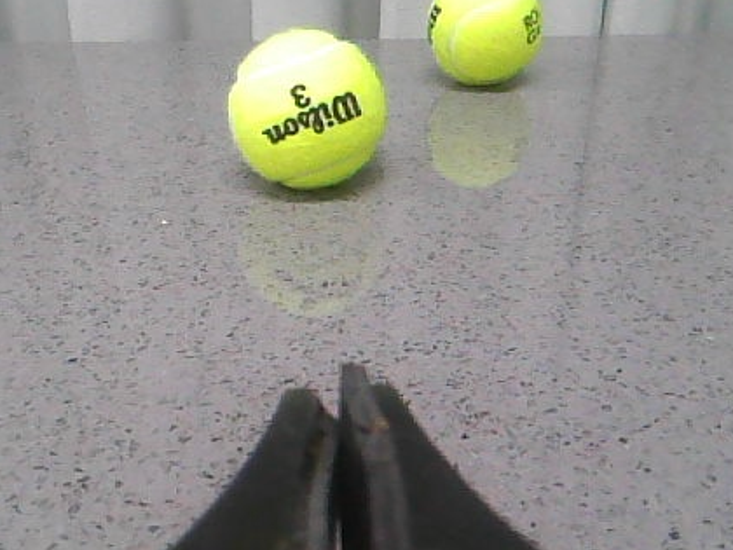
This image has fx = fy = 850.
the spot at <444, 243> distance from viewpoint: 13.4 in
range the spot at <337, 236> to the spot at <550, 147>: 5.8 in
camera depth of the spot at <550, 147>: 17.2 in
